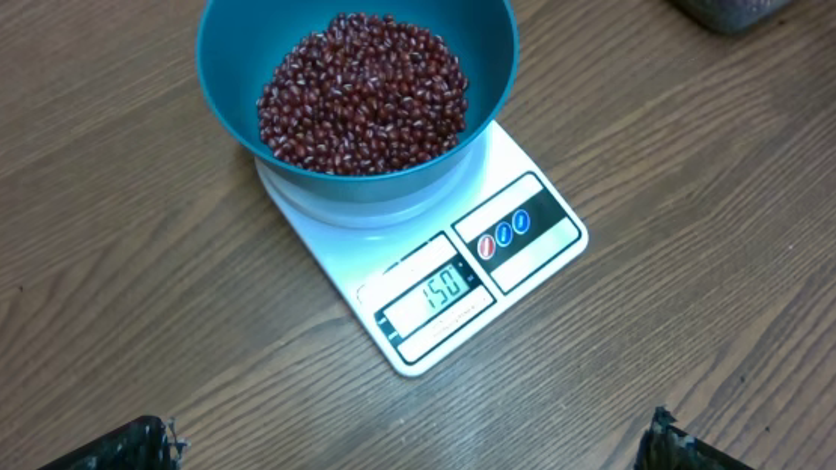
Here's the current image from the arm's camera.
[INFO] fingertip advance needed to reach the blue bowl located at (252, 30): 24.9 centimetres
[INFO] left/right shift for the blue bowl: left by 9.3 centimetres
[INFO] the scale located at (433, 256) L/R of the gripper: right
[INFO] distance from camera to the scale: 30.3 centimetres
[INFO] Gripper-view vertical move to the blue bowl: up
